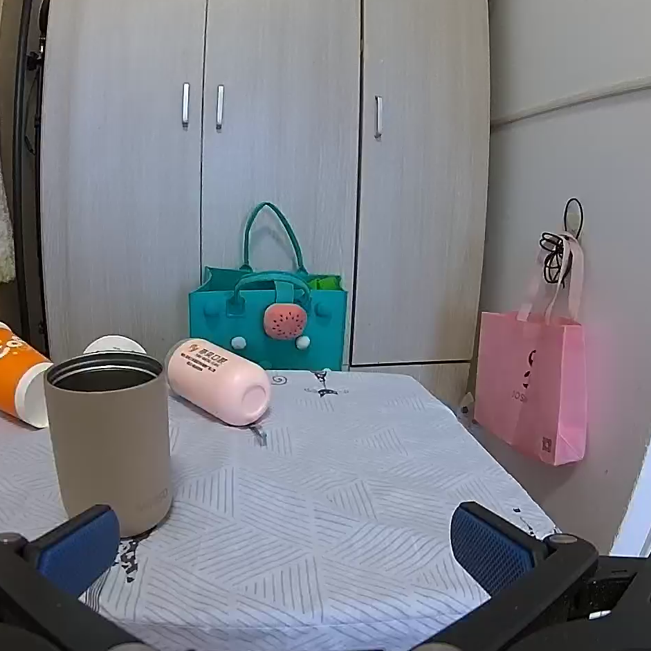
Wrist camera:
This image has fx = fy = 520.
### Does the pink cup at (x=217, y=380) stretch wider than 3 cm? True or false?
true

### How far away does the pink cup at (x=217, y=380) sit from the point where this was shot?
Somewhere near 46.6 cm.

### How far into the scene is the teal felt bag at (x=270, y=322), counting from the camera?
94.1 cm or so.

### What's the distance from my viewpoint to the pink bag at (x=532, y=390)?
93.9 cm from the camera.

